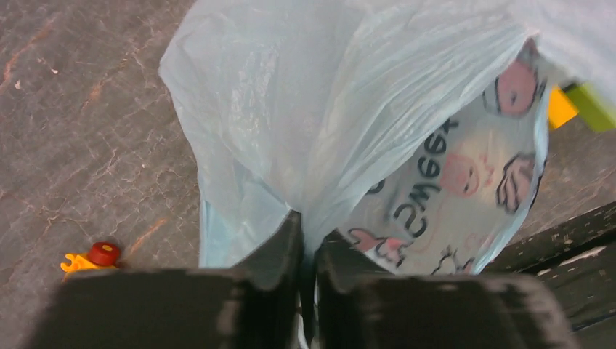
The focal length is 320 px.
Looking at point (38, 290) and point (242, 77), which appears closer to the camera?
point (242, 77)

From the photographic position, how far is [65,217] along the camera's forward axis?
1.141ft

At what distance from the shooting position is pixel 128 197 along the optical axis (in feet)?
1.127

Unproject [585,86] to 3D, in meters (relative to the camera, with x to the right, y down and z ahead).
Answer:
(0.251, -0.082, 0.288)

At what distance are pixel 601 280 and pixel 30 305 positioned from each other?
59.2 centimetres

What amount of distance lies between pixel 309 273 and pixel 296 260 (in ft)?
0.037

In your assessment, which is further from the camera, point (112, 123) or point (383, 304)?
point (112, 123)

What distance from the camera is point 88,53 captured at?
1.176 feet

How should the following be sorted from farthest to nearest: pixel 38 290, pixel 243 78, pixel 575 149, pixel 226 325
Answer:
pixel 38 290, pixel 575 149, pixel 243 78, pixel 226 325

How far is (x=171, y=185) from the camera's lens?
1.118 feet

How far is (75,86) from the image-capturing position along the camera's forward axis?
0.357 m

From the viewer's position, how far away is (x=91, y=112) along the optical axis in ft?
1.160

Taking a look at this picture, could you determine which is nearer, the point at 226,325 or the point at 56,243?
the point at 226,325

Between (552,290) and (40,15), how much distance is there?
0.631 meters

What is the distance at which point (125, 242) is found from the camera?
0.341m

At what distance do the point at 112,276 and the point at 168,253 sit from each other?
339 millimetres

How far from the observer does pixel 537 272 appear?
0.306 metres

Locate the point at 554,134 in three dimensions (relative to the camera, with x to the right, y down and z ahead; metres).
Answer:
(0.242, -0.041, 0.313)

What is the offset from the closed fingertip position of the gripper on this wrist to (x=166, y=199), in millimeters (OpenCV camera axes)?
(-157, 7, 191)

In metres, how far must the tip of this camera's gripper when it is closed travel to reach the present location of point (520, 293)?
0.120

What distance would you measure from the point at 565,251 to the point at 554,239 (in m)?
0.015

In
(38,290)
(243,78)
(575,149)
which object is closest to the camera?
(243,78)

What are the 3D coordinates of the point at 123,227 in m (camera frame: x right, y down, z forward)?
(-0.207, 0.056, 0.342)

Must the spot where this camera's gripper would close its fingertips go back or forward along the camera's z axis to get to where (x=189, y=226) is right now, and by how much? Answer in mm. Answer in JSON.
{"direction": "forward", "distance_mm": 187}

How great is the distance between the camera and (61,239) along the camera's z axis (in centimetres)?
34.7

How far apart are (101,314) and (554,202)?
15.02 inches

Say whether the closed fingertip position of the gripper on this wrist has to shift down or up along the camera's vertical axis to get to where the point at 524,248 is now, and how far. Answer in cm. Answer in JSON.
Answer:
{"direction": "down", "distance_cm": 5.4}
